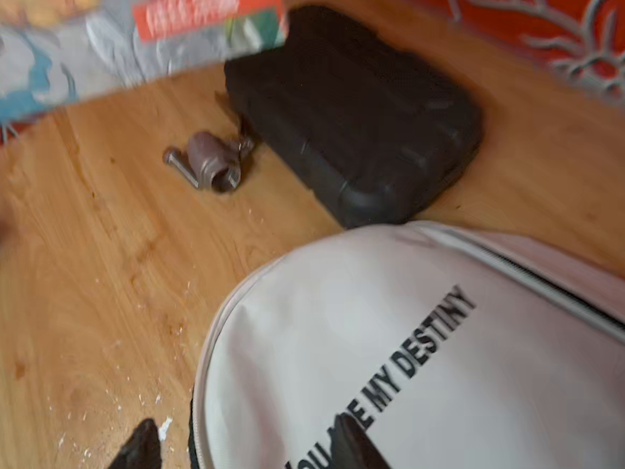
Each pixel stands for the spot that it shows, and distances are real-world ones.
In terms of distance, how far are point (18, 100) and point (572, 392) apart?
13.50 inches

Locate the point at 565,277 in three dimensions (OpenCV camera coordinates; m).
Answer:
(0.168, 0.027, 0.282)

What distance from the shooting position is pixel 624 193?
1.110 ft

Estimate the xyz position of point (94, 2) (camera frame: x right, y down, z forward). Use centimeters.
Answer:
(-8.8, -8.8, 13.1)

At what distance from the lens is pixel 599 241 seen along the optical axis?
323 millimetres

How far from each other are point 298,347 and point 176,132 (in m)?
0.315

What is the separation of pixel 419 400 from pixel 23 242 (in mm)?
457

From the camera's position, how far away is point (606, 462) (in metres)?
0.242

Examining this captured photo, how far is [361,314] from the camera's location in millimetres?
266

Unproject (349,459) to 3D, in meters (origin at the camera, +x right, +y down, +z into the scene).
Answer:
(0.008, 0.048, 0.085)

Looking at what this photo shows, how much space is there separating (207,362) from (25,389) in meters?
0.231

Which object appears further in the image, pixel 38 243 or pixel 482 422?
pixel 38 243

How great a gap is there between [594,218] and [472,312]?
14.5cm

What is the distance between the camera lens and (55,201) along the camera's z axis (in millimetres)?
413

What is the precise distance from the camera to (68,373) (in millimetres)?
314

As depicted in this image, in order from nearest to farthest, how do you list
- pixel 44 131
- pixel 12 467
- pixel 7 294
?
1. pixel 12 467
2. pixel 7 294
3. pixel 44 131

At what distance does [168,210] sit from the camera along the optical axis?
38.5 centimetres

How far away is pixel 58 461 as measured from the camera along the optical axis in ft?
0.923

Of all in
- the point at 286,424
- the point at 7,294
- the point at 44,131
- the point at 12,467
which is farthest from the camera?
the point at 44,131

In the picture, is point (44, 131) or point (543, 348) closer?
point (543, 348)

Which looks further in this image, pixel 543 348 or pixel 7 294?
pixel 7 294

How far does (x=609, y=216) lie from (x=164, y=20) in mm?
355

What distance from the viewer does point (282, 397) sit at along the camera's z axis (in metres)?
0.244
